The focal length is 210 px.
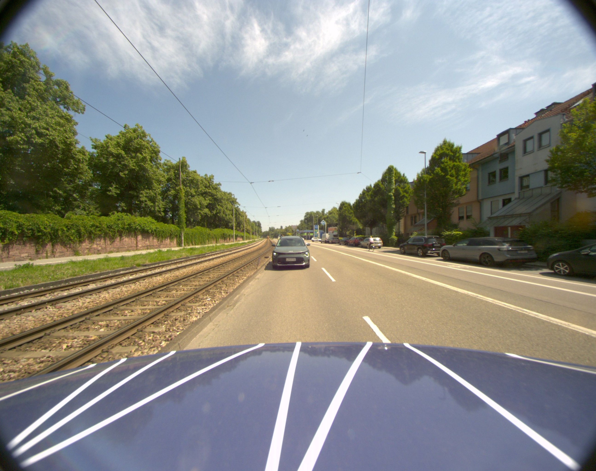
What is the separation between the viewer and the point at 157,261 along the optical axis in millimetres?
12720

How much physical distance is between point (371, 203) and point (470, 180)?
12.3 meters

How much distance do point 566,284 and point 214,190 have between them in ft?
168

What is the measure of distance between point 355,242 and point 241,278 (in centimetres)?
2777

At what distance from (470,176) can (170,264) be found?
28.7 meters

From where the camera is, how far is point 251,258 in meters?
17.2

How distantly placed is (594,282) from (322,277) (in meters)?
9.94

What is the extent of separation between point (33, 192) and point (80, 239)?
17.9 feet

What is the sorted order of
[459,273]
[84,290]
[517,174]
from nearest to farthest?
[84,290]
[459,273]
[517,174]

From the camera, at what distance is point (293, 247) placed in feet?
38.3

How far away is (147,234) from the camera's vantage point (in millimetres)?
22898

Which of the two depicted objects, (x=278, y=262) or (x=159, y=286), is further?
(x=278, y=262)

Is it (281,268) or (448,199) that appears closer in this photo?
(281,268)

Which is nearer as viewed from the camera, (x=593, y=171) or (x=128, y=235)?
(x=593, y=171)

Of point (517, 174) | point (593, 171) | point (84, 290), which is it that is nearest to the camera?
point (84, 290)

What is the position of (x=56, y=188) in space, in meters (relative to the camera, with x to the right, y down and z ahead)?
(-17.97, -3.65, 15.53)

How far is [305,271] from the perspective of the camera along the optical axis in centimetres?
984

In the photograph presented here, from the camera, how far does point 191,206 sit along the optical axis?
3567 cm

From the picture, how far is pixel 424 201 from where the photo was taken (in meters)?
21.2

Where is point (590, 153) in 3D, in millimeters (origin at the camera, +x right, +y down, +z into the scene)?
(13790, -4006, 9904)

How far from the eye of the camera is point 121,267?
1012cm

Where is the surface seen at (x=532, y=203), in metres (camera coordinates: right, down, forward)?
(16.38, -2.40, 14.72)

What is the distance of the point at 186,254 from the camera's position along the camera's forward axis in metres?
17.1
